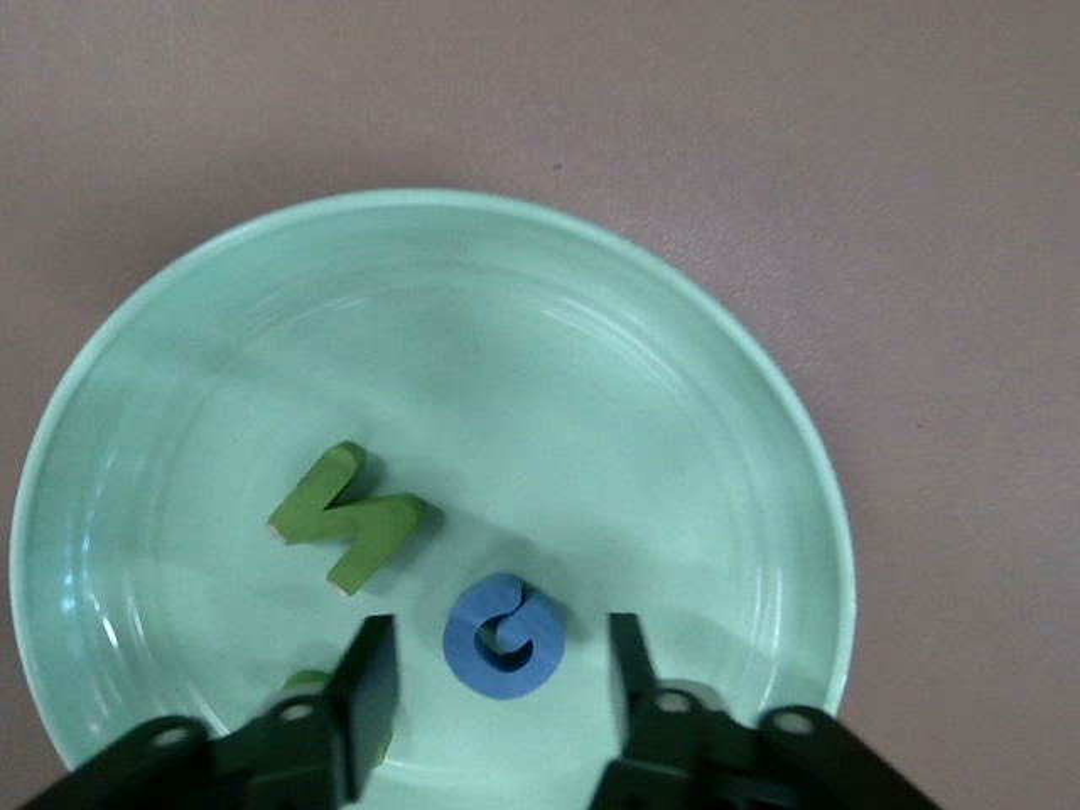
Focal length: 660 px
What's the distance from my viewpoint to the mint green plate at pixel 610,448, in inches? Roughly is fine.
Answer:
7 inches.
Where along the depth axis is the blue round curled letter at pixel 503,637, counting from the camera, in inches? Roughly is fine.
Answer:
7 inches.
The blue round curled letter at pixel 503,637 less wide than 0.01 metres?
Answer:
No.
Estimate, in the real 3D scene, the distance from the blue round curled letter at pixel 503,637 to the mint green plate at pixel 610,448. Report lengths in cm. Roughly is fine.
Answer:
6 centimetres.
